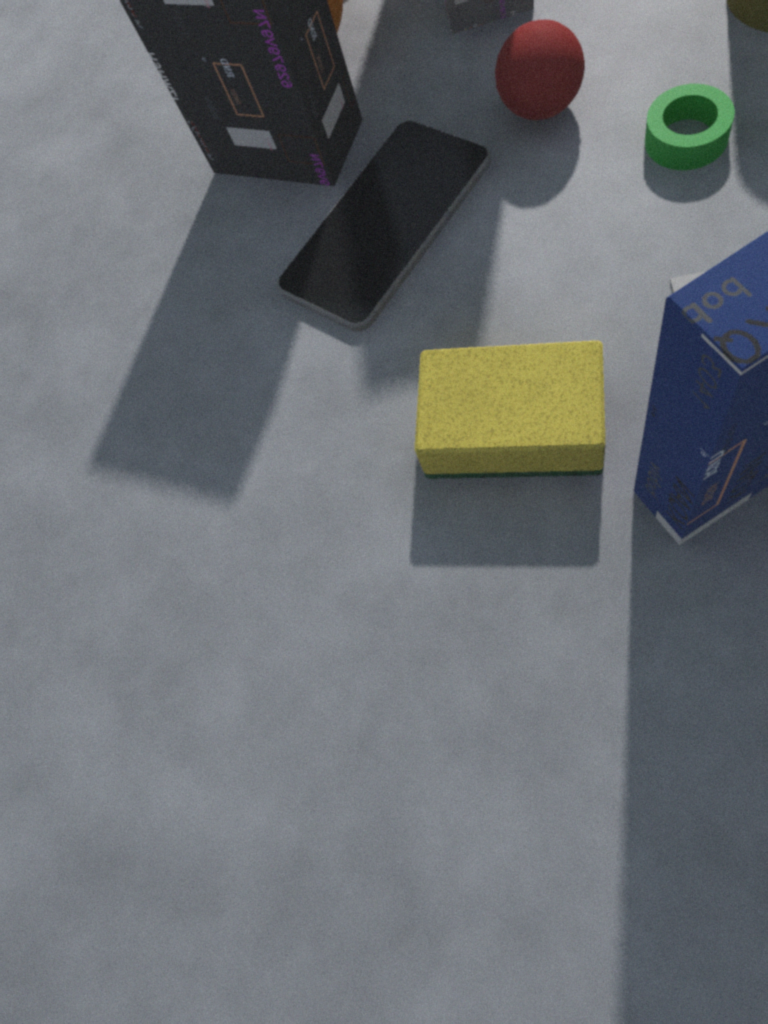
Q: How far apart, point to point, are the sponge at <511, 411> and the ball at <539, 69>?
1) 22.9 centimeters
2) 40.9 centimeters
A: 1) 22.9 centimeters
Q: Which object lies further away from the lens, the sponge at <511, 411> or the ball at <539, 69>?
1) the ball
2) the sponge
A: 1) the ball
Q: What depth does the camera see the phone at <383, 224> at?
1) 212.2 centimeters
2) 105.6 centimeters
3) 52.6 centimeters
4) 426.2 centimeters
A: 3) 52.6 centimeters
